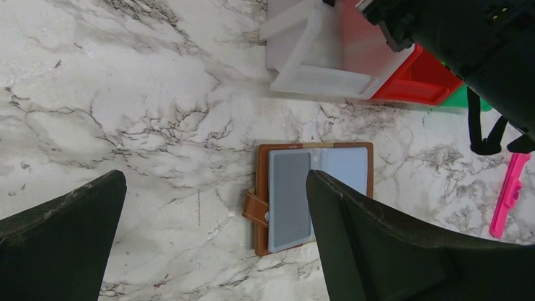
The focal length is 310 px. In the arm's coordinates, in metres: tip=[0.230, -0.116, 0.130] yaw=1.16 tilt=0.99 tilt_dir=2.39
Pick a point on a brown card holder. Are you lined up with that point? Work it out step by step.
Brown card holder: at (257, 197)
Going straight down, the gripper lands at: (155, 165)
Offset right in the picture ≈ 0.086 m
Offset up in the picture ≈ -0.030 m
Picture right, in the arm's axes = (cos(yaw), sin(yaw)) = (cos(1.16), sin(1.16)) = (0.399, 0.917)
Picture up, in the arm's axes = (-sin(yaw), cos(yaw)) = (-0.917, 0.399)
Move = offset right × picture right + offset up × picture up = 0.086 × (0.399, 0.917) + (-0.030) × (-0.917, 0.399) = (0.062, 0.067) m
New position = tip + move = (0.230, -0.116) + (0.062, 0.067) = (0.292, -0.049) m
Distance to move = √(0.062² + 0.067²) = 0.091 m
Lined up (within 0.02 m)? 0.091 ≥ 0.02, so no
